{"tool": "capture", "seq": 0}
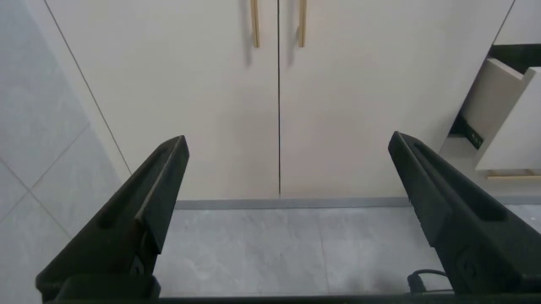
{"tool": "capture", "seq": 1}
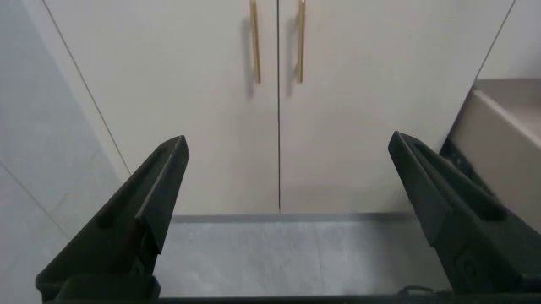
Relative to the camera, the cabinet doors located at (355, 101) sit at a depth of 23.3 inches.
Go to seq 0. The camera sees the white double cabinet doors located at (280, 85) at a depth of 22.3 inches.
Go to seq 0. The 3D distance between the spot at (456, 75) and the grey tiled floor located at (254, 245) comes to 26.4 inches.
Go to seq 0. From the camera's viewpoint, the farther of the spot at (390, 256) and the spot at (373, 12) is the spot at (390, 256).
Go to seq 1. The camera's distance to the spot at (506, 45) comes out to 20.2 inches.
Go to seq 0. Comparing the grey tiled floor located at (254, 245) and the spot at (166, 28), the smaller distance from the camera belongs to the spot at (166, 28).
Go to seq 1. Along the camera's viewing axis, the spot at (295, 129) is 25.1 inches out.
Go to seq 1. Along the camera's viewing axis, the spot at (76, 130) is 22.5 inches out.
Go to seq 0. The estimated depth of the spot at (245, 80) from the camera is 21.9 inches.
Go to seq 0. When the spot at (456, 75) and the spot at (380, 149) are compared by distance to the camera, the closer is the spot at (456, 75).
